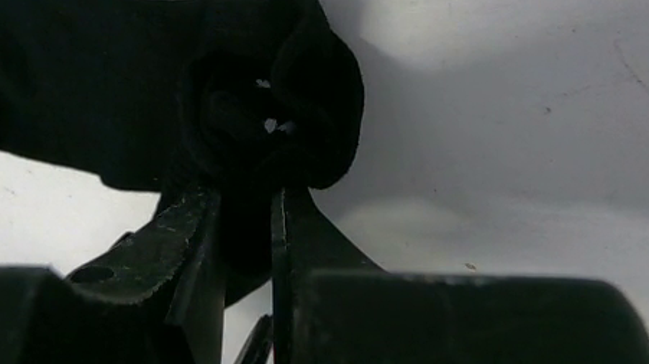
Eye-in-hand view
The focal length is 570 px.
What lateral offset do the fingertips have to make up to be aligned with the black sock at [48, 65]?
A) left by 7 centimetres
B) right by 7 centimetres
=> A
Determine the axial distance between the fingertips and the black sock at [48, 65].
A) 3 centimetres
B) 2 centimetres
C) 5 centimetres
=> C
